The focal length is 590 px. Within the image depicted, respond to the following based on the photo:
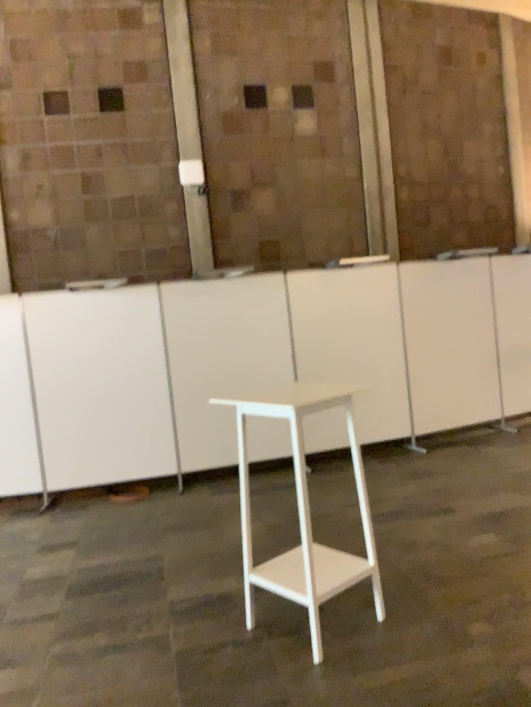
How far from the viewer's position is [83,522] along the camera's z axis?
4.93 metres

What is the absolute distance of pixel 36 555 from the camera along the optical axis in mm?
4309

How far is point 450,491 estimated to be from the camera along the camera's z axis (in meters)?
4.75

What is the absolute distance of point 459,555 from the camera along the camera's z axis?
3609 mm

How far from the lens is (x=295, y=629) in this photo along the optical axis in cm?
296

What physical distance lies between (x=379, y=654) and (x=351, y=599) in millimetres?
506

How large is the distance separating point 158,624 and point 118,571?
81 cm

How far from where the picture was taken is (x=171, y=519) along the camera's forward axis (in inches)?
188

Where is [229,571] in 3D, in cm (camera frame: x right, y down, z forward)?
(-22, 141, 371)

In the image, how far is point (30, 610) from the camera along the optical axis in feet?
11.3

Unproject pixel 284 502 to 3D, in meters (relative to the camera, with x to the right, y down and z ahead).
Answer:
(0.17, 1.29, 4.87)

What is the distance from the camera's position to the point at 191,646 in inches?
114

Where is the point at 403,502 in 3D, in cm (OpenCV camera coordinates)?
(108, 121, 459)

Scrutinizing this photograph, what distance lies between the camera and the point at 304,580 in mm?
2855

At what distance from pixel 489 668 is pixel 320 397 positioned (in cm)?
136
